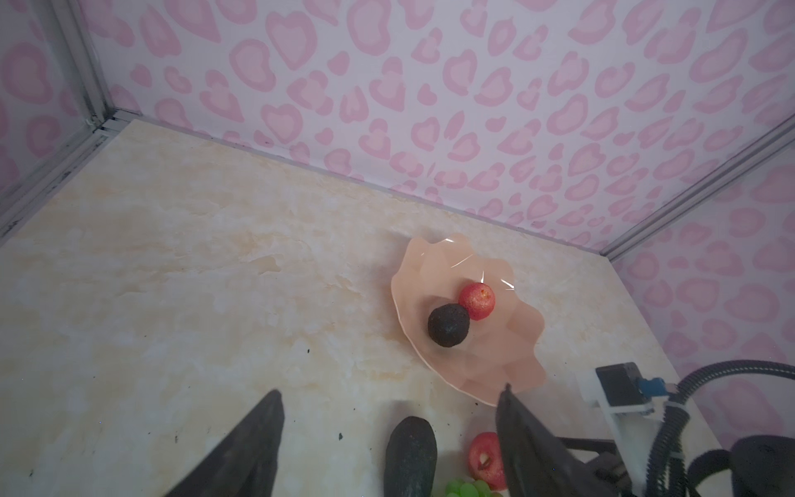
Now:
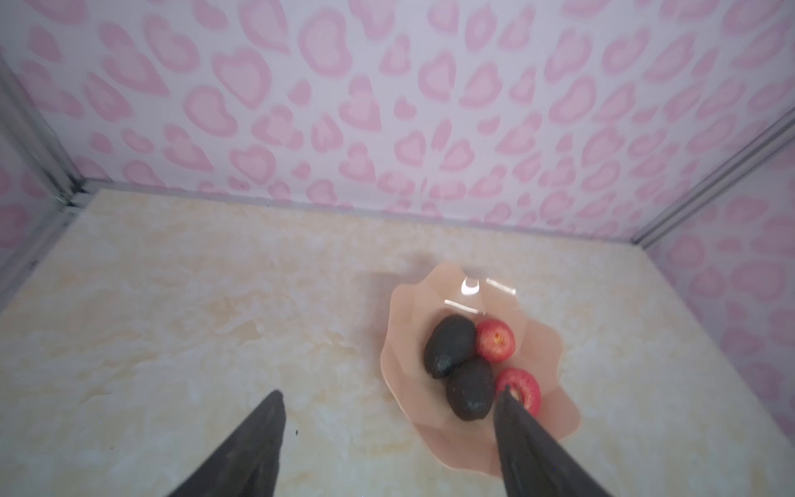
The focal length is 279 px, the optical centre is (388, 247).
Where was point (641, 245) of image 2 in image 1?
[608, 257]
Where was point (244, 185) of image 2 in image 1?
[268, 142]
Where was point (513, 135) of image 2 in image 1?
[514, 136]
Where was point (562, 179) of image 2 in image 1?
[550, 185]
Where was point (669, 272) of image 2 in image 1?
[629, 283]
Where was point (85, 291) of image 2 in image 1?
[120, 204]
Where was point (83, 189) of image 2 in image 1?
[114, 117]
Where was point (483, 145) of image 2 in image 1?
[488, 141]
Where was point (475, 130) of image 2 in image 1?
[483, 126]
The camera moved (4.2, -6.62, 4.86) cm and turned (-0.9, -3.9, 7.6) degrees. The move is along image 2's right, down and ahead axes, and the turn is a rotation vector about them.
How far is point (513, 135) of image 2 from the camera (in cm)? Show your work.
In image 1: (514, 136)
Lens distortion: small
With the camera's turn undone = (514, 136) rotated by (0.9, 3.9, -7.6) degrees = (522, 110)
Disparity in y = 110 − 135 = -25 px
Pixels from centre = 110 − 247 = -137 px
Depth = (focal length × move down − pixels from centre × move ahead) ÷ disparity = (279 × (-6.62) − (-137) × 4.86) ÷ (-25) = (-1846.98 − (-665.82)) ÷ (-25) = -1181.16 ÷ (-25) = 47.2 cm
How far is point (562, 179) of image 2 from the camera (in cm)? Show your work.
In image 1: (550, 185)
Lens distortion: small
With the camera's turn undone = (550, 185) rotated by (0.9, 3.9, -7.6) degrees = (567, 154)
Disparity in y = 154 − 179 = -25 px
Pixels from centre = 154 − 247 = -93 px
Depth = (focal length × move down − pixels from centre × move ahead) ÷ disparity = (279 × (-6.62) − (-93) × 4.86) ÷ (-25) = (-1846.98 − (-451.98)) ÷ (-25) = -1395 ÷ (-25) = 55.8 cm
